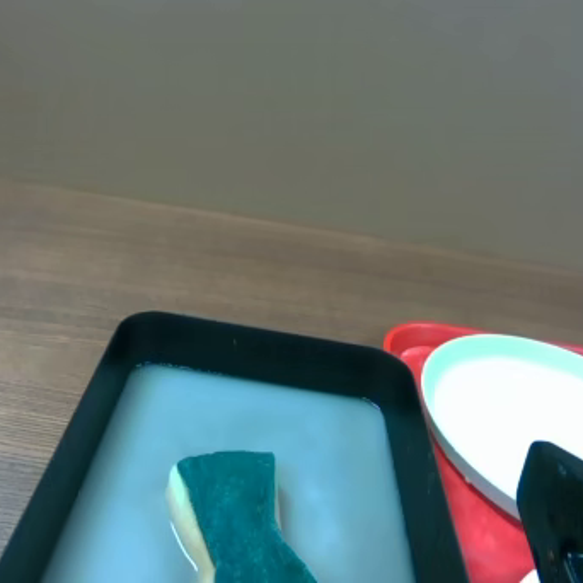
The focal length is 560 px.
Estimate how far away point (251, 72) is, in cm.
55.4
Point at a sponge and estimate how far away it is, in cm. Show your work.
Pixel: (222, 486)
Edge pixels: (181, 543), (277, 511)
Apparent span = √((277 − 181)² + (543 − 511)²) = 101 px
Physical span ≈ 4.7 cm
Depth = focal length × physical span / apparent span = 560 × 4.7 / 101 = 26.1 cm
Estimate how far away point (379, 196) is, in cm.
60.5
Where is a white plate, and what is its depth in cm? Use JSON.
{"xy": [513, 392], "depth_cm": 40.2}
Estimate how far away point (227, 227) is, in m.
0.594
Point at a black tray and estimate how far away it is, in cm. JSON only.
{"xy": [275, 358], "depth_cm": 36.7}
